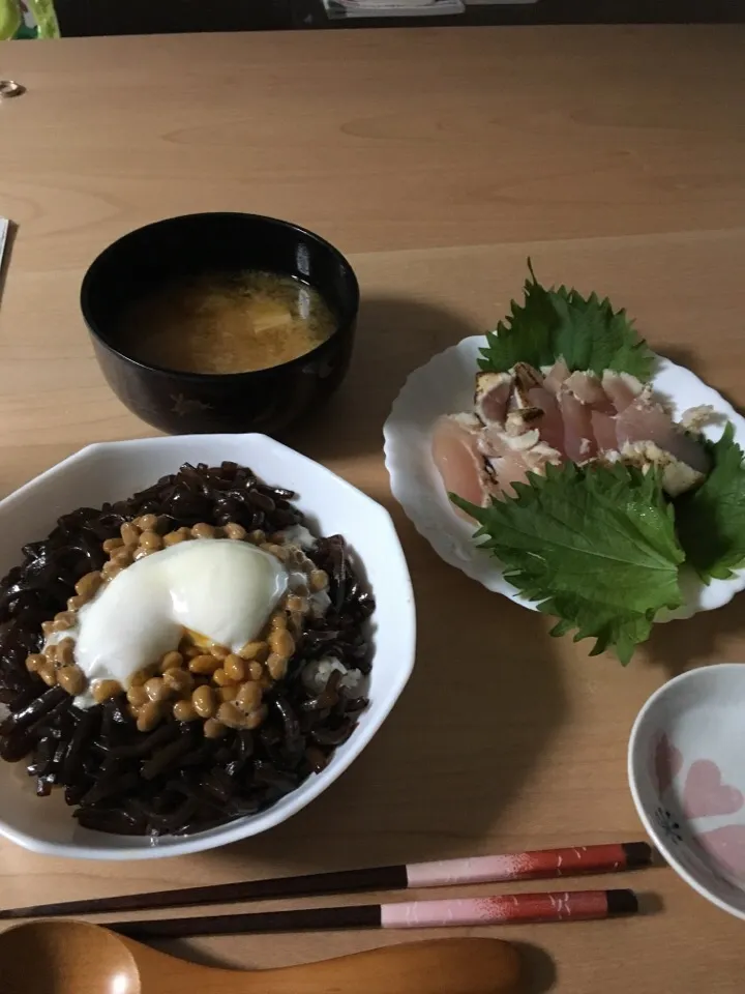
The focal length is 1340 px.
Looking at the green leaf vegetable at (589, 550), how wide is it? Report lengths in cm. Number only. 7.0
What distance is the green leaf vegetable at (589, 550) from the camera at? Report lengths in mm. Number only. 511
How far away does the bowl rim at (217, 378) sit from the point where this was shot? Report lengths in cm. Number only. 50.9
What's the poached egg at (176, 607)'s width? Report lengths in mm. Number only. 43
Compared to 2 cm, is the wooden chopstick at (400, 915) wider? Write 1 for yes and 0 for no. 0
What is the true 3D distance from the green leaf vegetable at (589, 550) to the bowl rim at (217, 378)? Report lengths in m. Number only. 0.155
